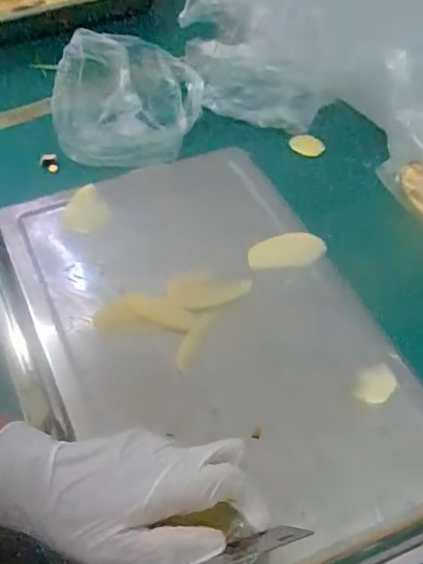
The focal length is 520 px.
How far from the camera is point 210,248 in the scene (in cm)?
54.2

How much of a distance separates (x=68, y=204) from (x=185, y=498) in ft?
1.25

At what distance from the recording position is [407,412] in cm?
42.2

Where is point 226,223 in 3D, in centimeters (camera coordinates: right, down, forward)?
(1.4, -5.6, 56.6)

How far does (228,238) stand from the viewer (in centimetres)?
55.2

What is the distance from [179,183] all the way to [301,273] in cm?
18.9

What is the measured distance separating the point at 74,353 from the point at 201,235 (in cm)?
18.9

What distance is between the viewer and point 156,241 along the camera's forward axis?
0.56 meters

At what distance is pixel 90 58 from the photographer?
0.68m

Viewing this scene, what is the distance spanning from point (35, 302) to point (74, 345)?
62 mm

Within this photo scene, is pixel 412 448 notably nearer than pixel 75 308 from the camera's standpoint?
Yes

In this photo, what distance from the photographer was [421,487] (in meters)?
0.38

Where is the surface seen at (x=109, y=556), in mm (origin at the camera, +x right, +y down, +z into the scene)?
(-60, 159, 278)

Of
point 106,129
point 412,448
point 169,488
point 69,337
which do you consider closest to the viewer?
point 169,488

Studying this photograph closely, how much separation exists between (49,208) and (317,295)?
0.30 m

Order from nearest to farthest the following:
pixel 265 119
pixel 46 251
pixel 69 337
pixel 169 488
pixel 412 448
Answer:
pixel 169 488 → pixel 412 448 → pixel 69 337 → pixel 46 251 → pixel 265 119

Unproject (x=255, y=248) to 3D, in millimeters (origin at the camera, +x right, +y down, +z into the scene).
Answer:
(41, -28, 531)

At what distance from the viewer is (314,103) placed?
75.5 cm

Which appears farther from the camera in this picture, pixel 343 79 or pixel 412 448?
pixel 343 79

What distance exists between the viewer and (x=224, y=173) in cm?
61.7

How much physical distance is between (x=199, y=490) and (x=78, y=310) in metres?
0.22

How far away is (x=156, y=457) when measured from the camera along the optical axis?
31.9cm

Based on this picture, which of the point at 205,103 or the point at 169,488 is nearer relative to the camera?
the point at 169,488
